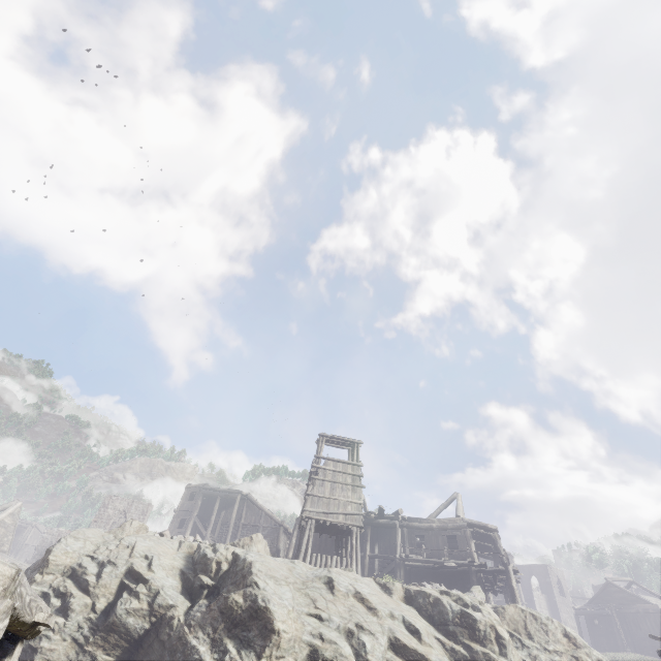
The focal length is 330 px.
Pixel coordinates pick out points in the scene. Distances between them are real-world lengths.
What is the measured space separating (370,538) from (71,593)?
1946 centimetres

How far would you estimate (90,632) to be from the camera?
412 inches

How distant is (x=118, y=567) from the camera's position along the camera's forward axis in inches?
465

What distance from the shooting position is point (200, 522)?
3662 centimetres

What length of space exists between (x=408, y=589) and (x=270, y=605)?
756cm

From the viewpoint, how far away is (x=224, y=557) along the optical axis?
1223cm

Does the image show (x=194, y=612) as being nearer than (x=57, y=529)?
Yes

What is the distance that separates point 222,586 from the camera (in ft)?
37.2

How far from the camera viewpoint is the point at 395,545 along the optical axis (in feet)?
78.6

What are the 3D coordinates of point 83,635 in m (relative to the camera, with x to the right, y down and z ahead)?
(-7.78, 9.60, 10.40)

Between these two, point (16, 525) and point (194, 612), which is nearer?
point (194, 612)

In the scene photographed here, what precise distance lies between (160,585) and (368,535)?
17573 mm

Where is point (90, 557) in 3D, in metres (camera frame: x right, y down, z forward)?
(-8.96, 8.46, 12.33)

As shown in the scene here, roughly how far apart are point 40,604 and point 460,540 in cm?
2663

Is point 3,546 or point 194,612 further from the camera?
point 3,546

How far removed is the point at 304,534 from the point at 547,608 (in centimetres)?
6266

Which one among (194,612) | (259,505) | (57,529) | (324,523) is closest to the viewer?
(194,612)

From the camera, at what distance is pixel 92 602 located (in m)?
11.0

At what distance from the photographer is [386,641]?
10844 mm

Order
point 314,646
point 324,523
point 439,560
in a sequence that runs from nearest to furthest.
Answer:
1. point 314,646
2. point 324,523
3. point 439,560

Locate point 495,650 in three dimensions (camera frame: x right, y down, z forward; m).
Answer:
(6.06, 11.76, 12.16)

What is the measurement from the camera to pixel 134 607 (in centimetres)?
1074

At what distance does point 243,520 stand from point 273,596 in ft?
103
